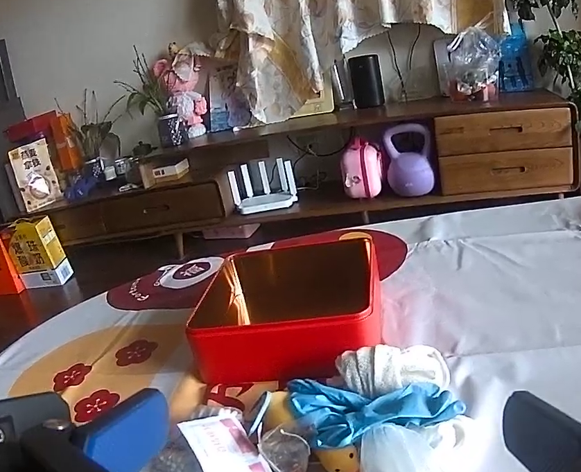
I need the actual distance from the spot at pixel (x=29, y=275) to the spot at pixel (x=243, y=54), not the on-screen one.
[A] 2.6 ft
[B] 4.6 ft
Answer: B
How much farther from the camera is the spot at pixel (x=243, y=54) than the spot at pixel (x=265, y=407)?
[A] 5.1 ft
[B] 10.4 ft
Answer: A
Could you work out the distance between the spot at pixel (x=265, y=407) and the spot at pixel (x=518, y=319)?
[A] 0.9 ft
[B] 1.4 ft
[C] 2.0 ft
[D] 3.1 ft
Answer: A
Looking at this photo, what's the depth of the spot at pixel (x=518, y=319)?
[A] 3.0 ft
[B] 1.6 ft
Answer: B
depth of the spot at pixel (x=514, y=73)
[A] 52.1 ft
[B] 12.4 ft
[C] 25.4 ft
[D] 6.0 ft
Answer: D
